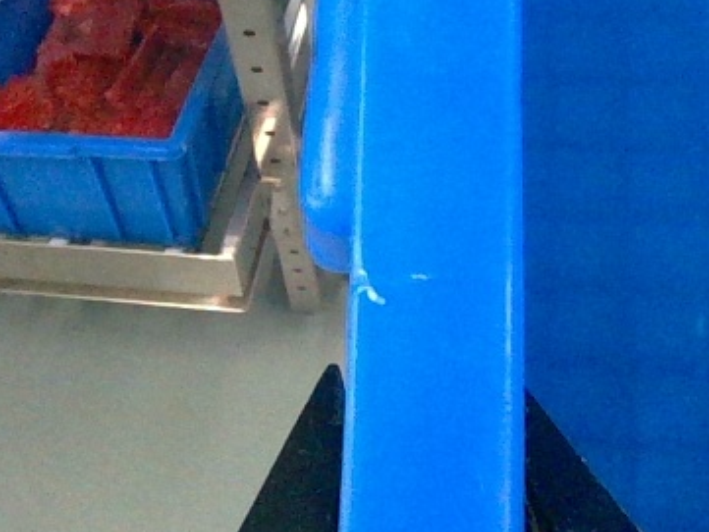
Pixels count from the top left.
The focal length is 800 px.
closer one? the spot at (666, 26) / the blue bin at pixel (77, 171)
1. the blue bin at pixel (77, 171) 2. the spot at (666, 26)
2.
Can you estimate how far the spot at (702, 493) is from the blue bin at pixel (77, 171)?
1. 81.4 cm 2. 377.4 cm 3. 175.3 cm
1.
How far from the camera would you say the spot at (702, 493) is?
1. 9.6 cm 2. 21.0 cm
2.
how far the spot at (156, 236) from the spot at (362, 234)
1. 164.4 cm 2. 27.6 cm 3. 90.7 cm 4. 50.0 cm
3.
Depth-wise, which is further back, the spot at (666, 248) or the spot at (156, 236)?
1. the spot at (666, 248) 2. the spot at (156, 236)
2.
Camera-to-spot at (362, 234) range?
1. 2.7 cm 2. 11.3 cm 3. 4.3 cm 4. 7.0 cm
4.
